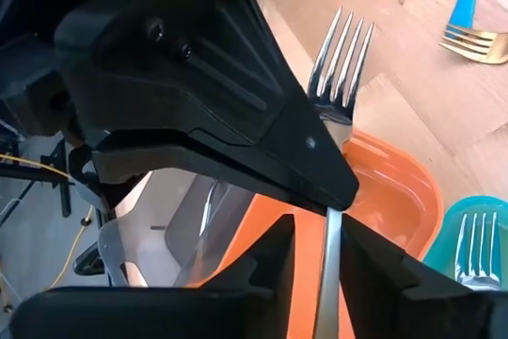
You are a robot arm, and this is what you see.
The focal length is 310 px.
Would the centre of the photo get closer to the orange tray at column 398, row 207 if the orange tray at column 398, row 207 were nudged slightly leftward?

yes

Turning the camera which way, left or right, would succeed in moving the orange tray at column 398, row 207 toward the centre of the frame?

right

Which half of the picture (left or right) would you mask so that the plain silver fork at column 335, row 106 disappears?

right

